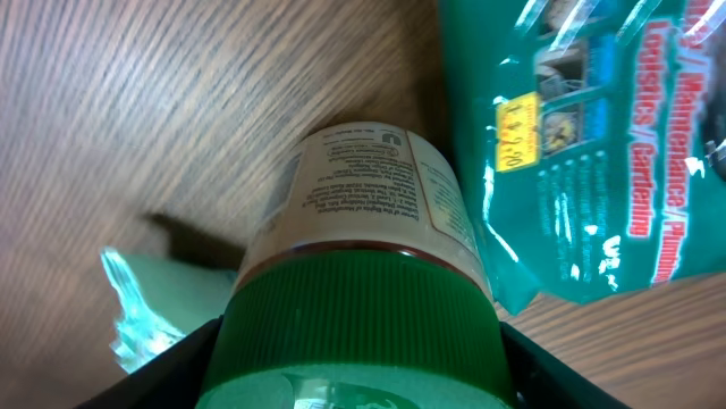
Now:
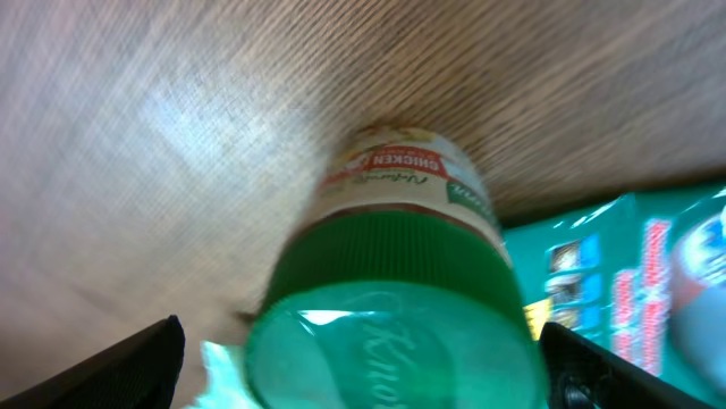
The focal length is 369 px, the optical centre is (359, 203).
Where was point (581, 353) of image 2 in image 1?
on the gripper
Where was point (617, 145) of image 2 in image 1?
out of view
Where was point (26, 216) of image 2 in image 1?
out of view
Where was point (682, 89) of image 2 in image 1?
out of view
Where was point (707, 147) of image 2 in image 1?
out of view
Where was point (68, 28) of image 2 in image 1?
out of view
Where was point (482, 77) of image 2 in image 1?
out of view
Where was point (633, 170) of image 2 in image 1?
out of view
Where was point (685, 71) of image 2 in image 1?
out of view
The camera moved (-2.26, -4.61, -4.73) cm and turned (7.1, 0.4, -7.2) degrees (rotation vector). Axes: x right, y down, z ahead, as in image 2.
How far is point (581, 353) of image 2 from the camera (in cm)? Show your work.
In image 1: it moves with the camera, so can't triangulate
Depth: about 7.6 cm
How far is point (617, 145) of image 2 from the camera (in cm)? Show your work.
In image 1: out of view, so can't triangulate
Depth: about 13.3 cm
